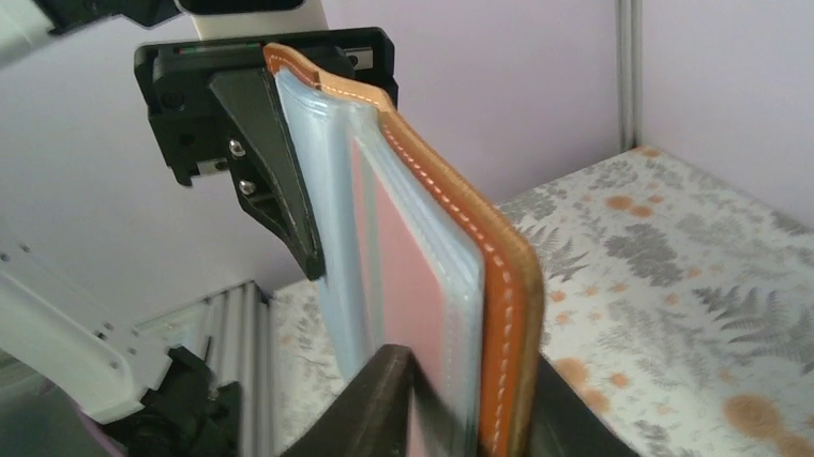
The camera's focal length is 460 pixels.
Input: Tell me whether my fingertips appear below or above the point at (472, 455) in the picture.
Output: above
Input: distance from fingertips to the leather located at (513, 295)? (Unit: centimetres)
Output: 4.0
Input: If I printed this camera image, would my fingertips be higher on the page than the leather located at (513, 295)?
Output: no
